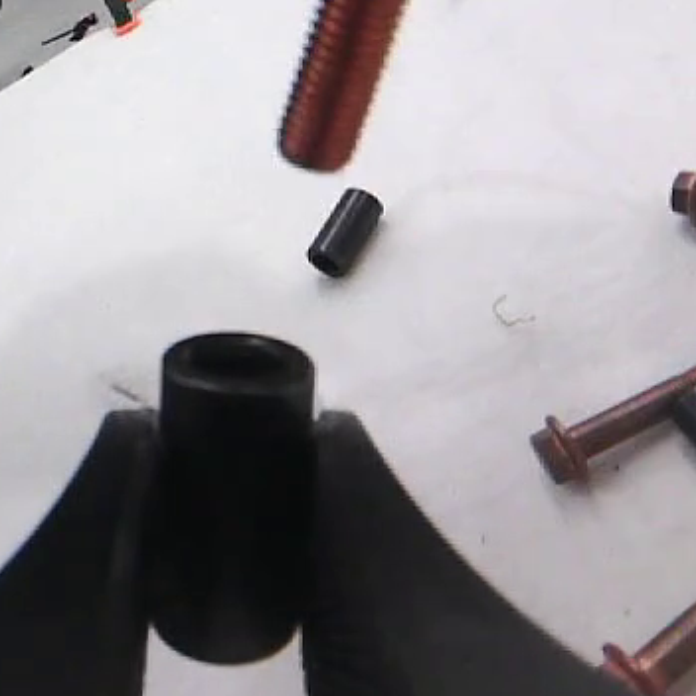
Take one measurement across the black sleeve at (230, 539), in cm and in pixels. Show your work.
Real span ≈ 3.7 cm
Edges: (223, 665), (243, 333)
Span in the image = √((243 - 223)² + (665 - 333)²) = 333 px
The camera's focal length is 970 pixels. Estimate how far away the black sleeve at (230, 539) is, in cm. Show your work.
Distance = focal length × real span / span in the image = 970 × 3.7 / 333 = 10.8 cm
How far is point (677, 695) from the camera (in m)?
0.23
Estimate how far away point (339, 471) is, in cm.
10.0
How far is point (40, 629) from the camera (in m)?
0.07
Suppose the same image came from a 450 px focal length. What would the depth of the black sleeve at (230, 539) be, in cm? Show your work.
Distance = focal length × real span / span in the image = 450 × 3.7 / 333 = 5.0 cm
